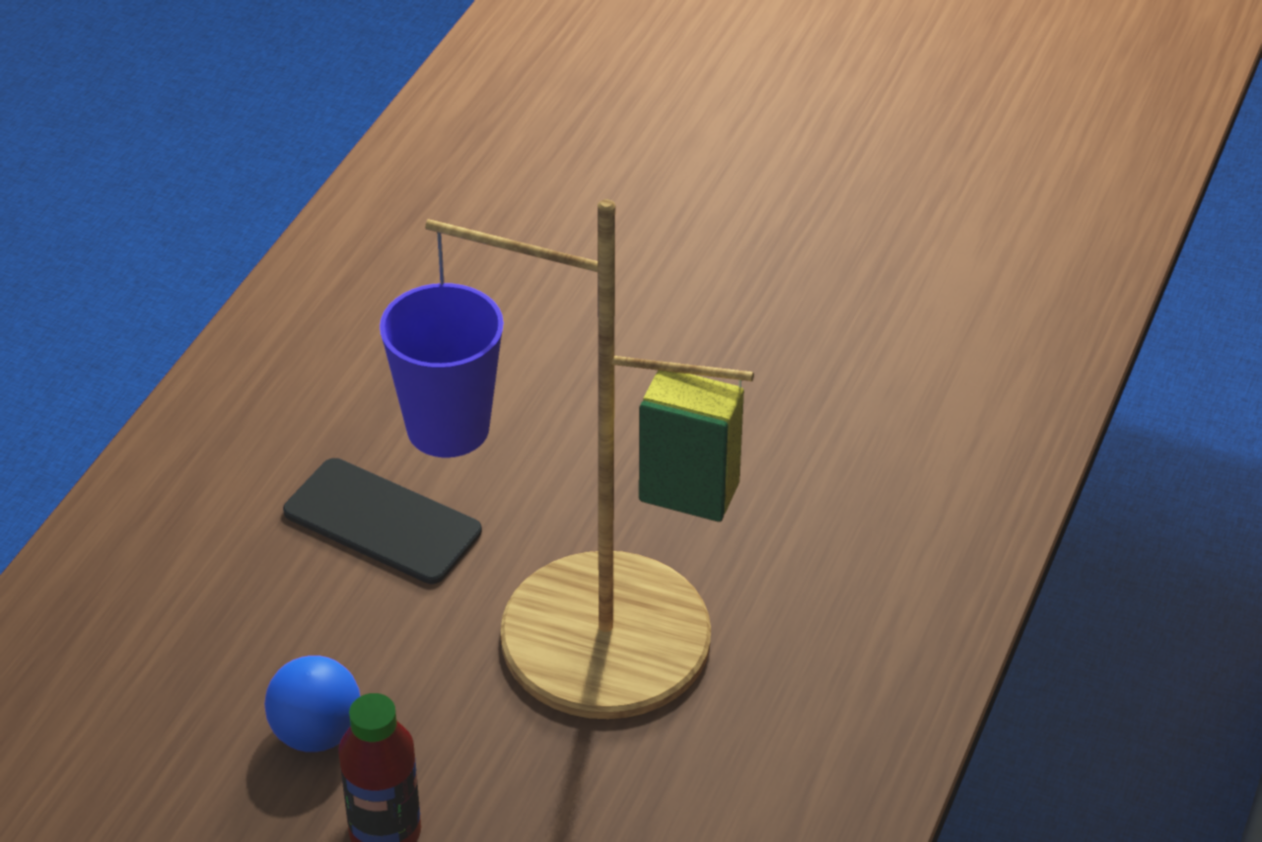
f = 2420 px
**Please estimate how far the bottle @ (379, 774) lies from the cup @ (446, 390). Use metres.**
My estimate is 0.26 m.

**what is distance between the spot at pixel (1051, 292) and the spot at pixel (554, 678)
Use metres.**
They're about 0.60 m apart.

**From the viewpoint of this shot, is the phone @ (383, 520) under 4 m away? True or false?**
True.

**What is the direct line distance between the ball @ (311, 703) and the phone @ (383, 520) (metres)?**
Straight line: 0.23 m.

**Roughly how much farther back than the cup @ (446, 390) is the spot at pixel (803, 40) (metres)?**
That's about 0.76 m.

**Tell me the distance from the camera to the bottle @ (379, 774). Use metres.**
I'd say 1.58 m.

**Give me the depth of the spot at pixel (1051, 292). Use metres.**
2.05 m.

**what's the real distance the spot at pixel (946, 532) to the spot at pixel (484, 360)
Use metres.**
Looks like 0.48 m.

